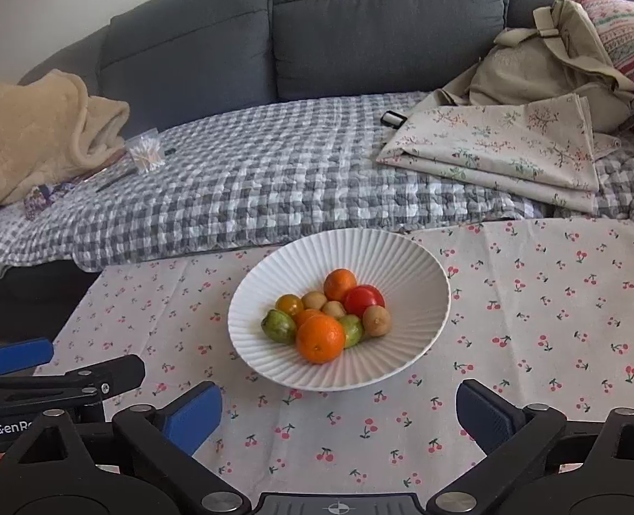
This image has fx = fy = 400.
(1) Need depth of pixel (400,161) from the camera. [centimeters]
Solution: From where the picture was taken, pixel (400,161) is about 52 cm away.
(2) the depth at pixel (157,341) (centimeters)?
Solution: Measured from the camera, pixel (157,341) is 45 cm away.
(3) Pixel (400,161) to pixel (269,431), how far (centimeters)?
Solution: The actual distance between pixel (400,161) and pixel (269,431) is close to 38 cm.
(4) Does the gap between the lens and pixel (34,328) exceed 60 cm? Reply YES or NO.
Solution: YES
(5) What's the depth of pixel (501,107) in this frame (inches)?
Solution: The depth of pixel (501,107) is 23 in.
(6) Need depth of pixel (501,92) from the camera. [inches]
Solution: The estimated depth of pixel (501,92) from the camera is 25 in.
